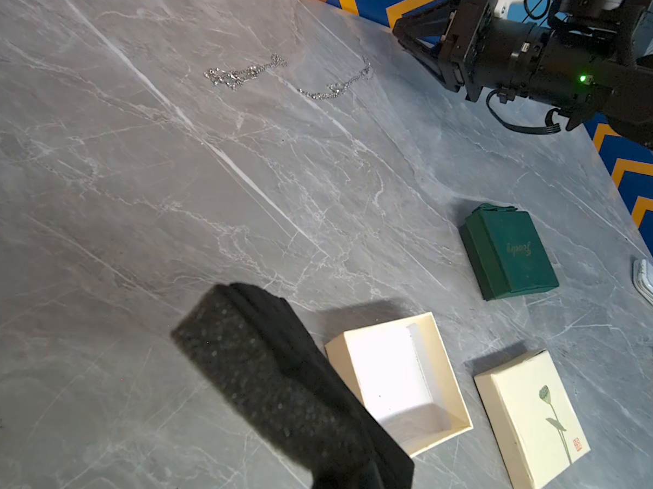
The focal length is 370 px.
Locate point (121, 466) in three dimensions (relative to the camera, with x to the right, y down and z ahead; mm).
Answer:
(-108, 111, 200)

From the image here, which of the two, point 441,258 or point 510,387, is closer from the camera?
point 510,387

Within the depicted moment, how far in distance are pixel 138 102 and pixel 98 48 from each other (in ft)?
0.174

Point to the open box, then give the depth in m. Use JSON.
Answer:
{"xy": [449, 377], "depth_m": 0.275}

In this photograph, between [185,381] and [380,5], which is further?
[380,5]

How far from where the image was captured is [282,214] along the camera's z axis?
31.0 centimetres

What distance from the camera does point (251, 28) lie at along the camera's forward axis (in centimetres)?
39.1

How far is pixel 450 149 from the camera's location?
17.92 inches

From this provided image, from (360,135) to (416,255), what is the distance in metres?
0.137

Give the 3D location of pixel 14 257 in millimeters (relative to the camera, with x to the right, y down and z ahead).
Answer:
(-178, 7, 221)

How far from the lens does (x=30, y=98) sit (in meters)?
0.264

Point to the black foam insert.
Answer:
[256, 372]

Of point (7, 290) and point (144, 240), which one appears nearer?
point (7, 290)

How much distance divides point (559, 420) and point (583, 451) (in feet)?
0.106

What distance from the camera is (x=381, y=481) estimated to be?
78mm

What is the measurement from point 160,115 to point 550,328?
435 mm

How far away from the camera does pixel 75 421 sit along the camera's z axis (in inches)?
7.90

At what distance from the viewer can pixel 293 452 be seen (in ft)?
0.237

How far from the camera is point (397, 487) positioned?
8.6 centimetres
